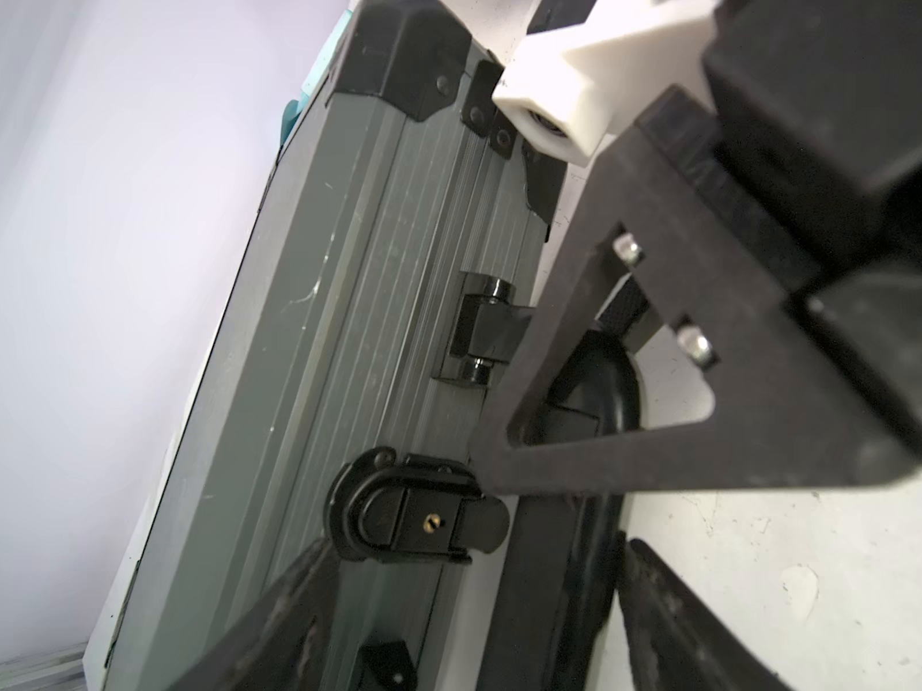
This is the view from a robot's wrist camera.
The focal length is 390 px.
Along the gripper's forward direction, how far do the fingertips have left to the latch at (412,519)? around 1.9 centimeters
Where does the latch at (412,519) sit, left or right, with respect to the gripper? left
